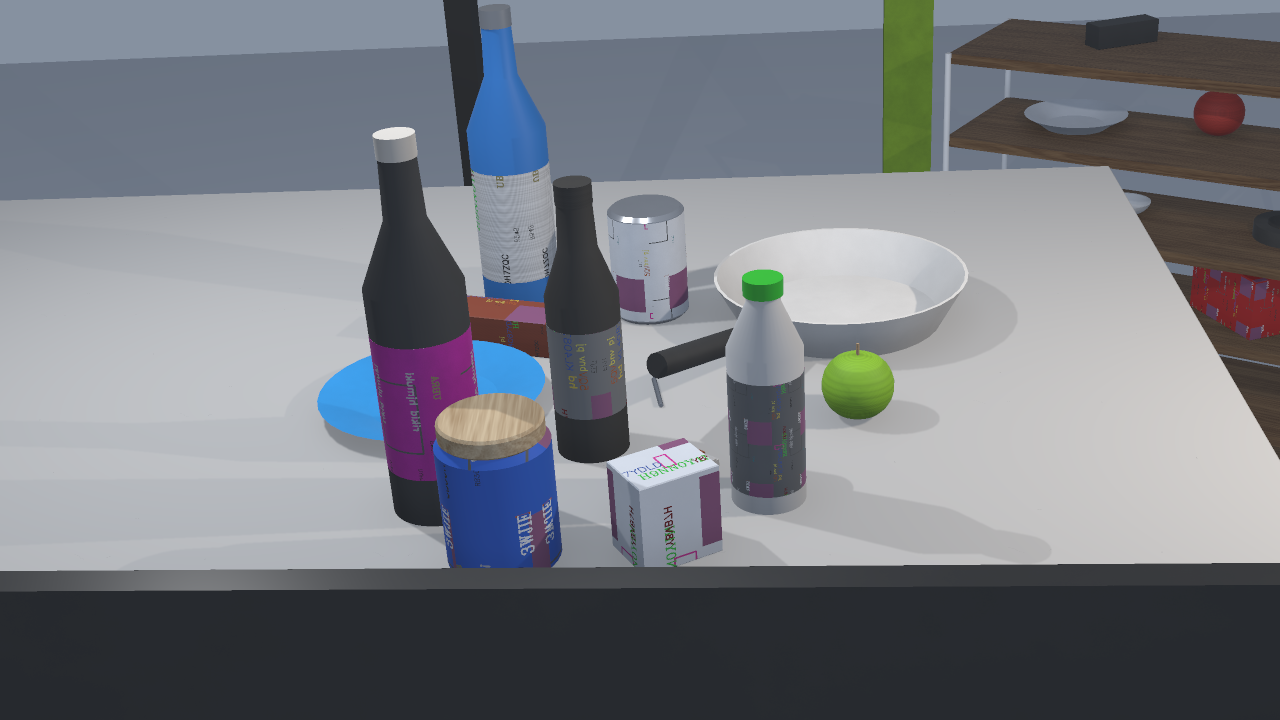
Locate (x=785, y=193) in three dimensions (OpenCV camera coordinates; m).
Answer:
(0.170, -0.195, 1.841)

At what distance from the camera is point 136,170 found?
469.2 cm

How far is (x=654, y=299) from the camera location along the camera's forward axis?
1.508 meters

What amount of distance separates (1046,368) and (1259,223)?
131.1cm

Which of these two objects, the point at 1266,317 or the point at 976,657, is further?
the point at 1266,317

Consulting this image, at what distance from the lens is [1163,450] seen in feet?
4.078

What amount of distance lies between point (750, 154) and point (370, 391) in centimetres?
317.0

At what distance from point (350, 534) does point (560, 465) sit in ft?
0.595

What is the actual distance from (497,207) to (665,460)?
460 millimetres

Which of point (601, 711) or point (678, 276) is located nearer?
point (601, 711)

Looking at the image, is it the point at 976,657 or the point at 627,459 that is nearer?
the point at 976,657

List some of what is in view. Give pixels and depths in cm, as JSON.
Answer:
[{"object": "bottle", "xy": [414, 329], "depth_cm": 113.5}]

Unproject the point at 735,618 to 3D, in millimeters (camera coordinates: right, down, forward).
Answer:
(50, 134, 817)

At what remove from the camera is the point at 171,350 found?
1538mm

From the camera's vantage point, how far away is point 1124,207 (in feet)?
5.684

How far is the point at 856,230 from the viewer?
5.240 feet

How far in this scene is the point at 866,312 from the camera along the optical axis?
1509mm

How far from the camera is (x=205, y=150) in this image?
483.4 cm
